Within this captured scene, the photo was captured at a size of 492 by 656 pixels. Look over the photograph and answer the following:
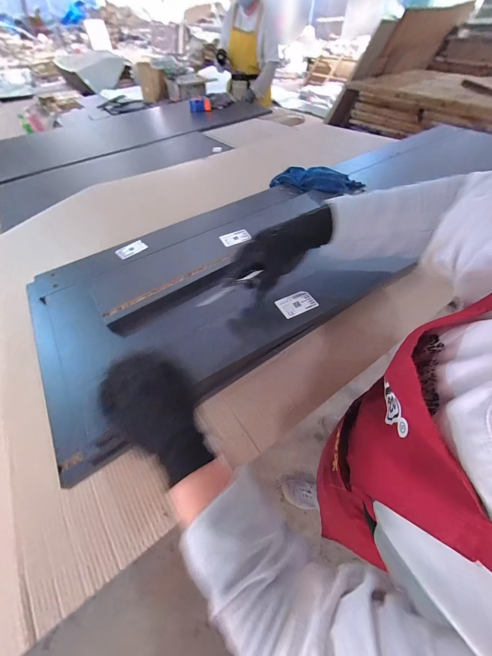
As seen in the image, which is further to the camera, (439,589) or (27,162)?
(27,162)

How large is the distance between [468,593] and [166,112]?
2469mm

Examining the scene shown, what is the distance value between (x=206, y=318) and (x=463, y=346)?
11.90 inches

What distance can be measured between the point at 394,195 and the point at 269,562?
42.6 cm

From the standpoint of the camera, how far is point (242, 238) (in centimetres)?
49.6

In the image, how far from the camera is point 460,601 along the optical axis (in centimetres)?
15.0

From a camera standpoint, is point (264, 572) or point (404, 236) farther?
point (404, 236)

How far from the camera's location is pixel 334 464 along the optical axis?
0.534 m

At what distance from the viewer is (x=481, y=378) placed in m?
0.186

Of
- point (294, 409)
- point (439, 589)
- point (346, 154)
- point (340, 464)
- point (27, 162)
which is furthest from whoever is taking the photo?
point (27, 162)

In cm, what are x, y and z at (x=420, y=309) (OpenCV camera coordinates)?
(32.0, -3.3, 43.9)

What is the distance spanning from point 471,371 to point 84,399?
17.44 inches

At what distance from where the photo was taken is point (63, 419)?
0.331 meters

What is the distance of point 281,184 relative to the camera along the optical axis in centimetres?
68.2

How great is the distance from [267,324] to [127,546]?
332mm

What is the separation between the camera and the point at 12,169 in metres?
1.780

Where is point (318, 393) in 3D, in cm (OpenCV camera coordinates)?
(11.1, 10.0, 36.3)

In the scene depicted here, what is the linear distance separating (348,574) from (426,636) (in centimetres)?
6.6

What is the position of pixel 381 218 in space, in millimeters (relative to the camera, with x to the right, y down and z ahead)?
(174, -141, 307)

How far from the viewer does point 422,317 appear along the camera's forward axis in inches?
17.07

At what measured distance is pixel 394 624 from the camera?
177mm

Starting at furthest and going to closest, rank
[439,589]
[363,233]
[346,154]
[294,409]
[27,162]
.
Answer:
[27,162], [346,154], [294,409], [363,233], [439,589]
